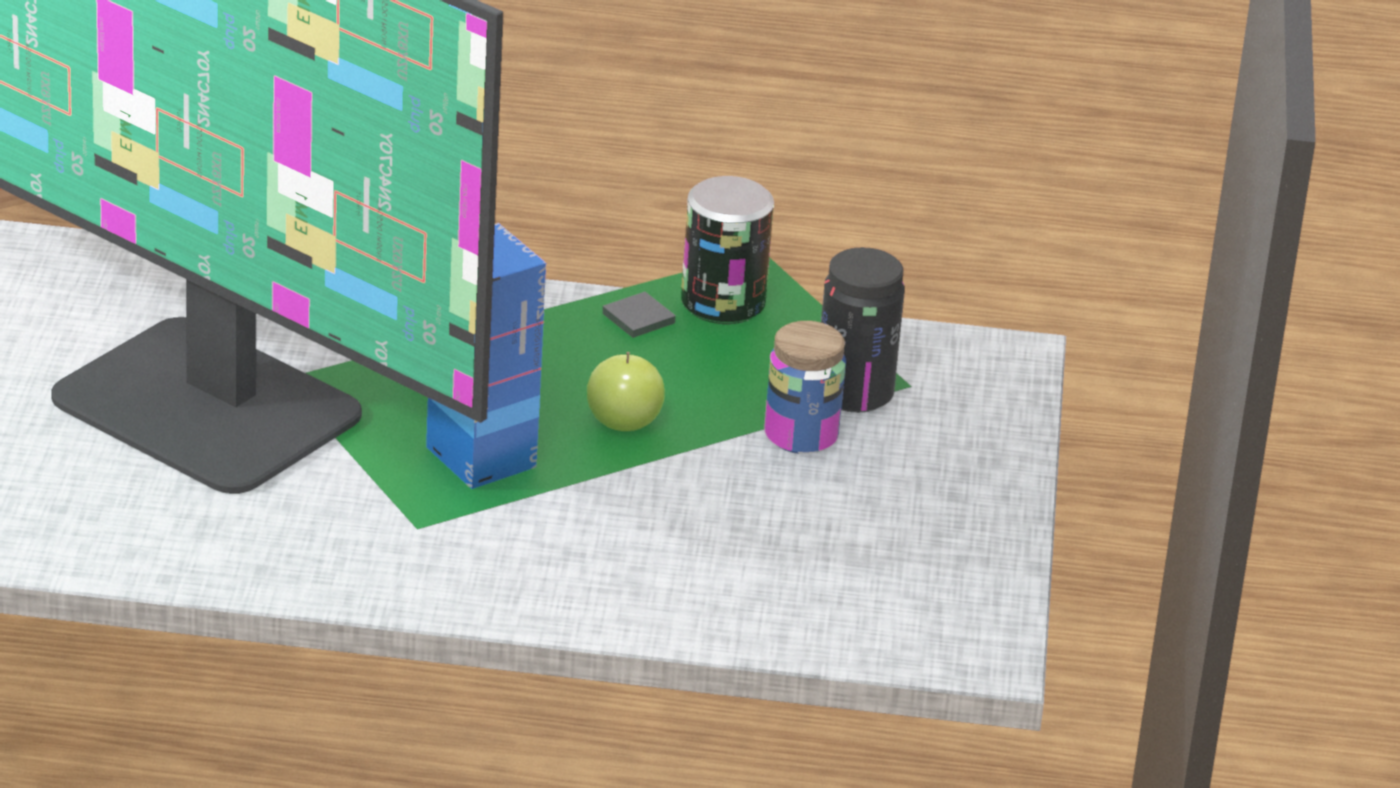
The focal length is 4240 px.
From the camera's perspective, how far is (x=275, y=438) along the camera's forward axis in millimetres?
3462

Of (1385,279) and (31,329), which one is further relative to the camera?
(1385,279)

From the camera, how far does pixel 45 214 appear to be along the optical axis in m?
5.44

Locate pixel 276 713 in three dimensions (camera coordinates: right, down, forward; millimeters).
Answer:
(-461, 348, 4614)

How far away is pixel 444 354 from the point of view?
3.29 metres

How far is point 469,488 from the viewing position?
11.277 ft

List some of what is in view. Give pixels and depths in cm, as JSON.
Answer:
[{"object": "jar", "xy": [866, 323], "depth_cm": 350.8}, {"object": "tile", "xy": [638, 314], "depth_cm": 365.6}]

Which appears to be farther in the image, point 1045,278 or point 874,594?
point 1045,278

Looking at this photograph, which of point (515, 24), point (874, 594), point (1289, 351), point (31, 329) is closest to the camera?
point (874, 594)

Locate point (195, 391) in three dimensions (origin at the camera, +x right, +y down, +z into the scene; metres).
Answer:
(-0.418, -0.002, 3.512)

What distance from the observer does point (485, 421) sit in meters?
3.41

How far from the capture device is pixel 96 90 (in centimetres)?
341.9

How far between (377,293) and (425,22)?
25.9 cm

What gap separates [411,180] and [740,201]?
468 millimetres

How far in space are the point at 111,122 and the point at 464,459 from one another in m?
0.39

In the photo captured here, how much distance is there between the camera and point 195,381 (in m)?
3.51

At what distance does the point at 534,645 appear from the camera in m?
3.27

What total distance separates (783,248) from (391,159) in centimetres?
227.3
